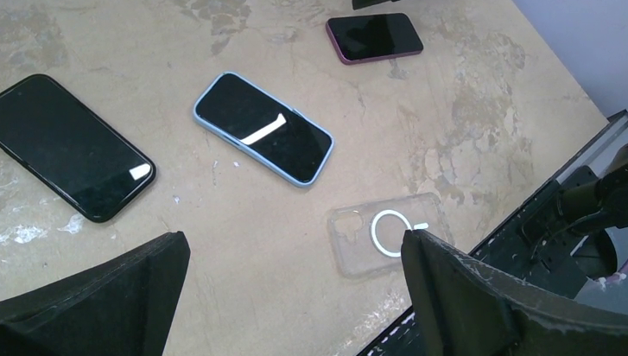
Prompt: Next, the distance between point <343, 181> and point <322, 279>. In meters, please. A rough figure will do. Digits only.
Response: 0.11

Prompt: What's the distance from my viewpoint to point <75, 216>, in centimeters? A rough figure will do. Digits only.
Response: 33

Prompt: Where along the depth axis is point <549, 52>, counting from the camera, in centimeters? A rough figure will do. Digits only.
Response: 66

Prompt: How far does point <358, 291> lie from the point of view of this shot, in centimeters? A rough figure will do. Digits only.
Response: 39

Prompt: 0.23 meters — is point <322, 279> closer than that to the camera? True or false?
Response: False

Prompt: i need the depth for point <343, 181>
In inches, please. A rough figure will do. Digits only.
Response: 17

